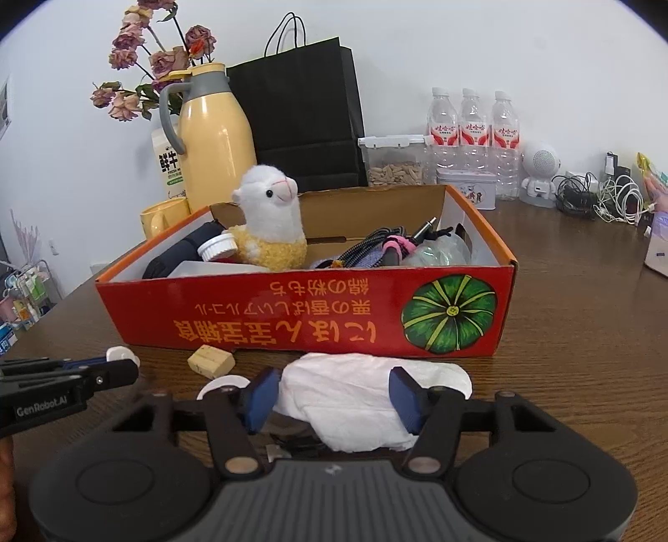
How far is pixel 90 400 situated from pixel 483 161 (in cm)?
67.5

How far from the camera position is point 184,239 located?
0.936 feet

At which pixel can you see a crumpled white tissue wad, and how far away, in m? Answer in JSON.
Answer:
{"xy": [346, 392], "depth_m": 0.138}

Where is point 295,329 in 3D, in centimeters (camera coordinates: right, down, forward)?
(-2.6, 1.8, 20.0)

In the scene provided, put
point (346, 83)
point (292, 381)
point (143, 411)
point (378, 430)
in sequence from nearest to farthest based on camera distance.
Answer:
point (143, 411), point (378, 430), point (292, 381), point (346, 83)

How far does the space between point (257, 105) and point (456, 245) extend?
0.508 metres

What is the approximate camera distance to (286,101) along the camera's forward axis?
19.30 inches

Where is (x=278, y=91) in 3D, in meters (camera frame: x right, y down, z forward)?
(-0.108, -0.396, 0.482)

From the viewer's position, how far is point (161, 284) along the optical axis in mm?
197

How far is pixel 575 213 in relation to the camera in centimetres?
44.3

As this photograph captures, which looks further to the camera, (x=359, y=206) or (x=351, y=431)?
(x=359, y=206)

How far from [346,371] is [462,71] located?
63.0 centimetres

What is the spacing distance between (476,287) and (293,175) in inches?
19.27

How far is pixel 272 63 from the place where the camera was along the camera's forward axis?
45.3 centimetres

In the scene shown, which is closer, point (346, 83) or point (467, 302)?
point (467, 302)

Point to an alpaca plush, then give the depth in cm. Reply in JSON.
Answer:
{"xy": [272, 217], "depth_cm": 26.9}

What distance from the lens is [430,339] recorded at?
18.8 centimetres

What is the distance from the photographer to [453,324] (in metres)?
0.180

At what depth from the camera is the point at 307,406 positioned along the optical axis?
0.426 feet
